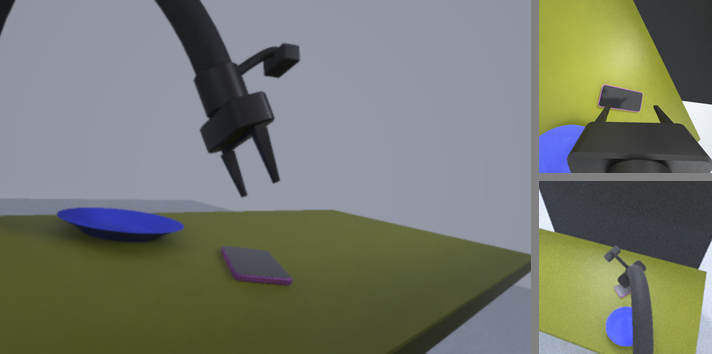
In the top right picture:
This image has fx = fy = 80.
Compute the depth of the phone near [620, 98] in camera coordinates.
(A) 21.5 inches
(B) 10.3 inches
(B)
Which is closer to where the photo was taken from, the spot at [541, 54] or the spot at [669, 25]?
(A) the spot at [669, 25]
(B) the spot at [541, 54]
(B)
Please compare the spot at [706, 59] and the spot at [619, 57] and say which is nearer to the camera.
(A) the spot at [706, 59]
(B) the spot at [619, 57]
(B)
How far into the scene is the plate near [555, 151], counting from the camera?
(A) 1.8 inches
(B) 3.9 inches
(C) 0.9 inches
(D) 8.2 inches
(D)
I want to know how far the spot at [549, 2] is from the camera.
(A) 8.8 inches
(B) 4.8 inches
(A)
